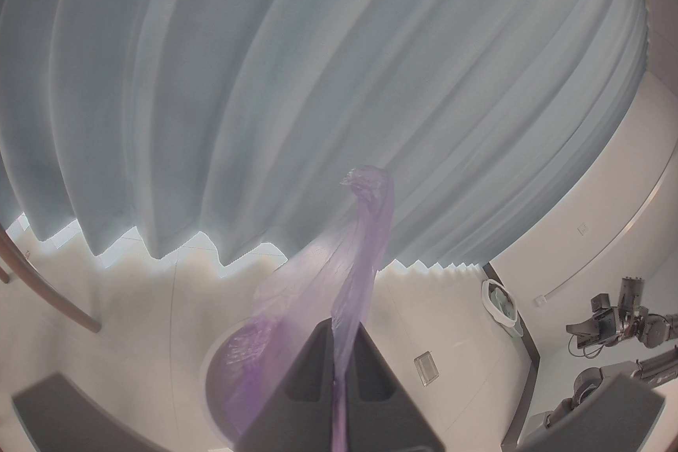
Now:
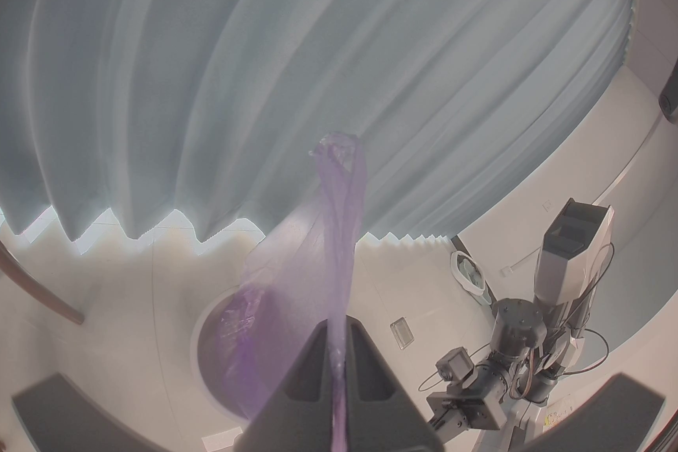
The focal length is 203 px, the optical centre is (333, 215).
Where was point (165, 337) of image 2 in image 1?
[179, 355]
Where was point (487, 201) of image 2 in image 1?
[520, 226]
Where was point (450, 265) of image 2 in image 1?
[481, 295]
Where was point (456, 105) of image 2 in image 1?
[488, 128]
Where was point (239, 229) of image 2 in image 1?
[263, 253]
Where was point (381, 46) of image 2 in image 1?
[408, 69]
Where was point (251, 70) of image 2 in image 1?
[274, 97]
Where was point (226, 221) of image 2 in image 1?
[250, 246]
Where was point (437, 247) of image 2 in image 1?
[468, 275]
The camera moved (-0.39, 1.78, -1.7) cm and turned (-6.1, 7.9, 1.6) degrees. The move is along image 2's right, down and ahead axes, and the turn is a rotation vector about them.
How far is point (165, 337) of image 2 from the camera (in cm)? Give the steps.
Same point in image 1: (179, 355)
Lens distortion: too large to triangulate
Depth by eye ≈ 31.9 cm
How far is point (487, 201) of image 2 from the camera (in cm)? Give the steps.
Same point in image 1: (520, 226)
Lens distortion: too large to triangulate
Depth by eye ≈ 127.3 cm
